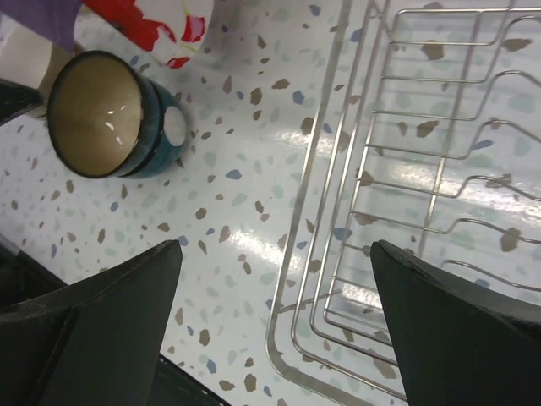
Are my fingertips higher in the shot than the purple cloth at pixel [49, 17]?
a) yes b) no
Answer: b
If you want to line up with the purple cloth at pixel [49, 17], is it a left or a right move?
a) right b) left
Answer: b
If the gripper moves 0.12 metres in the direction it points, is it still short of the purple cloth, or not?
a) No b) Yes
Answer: b
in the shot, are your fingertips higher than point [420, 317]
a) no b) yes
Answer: b
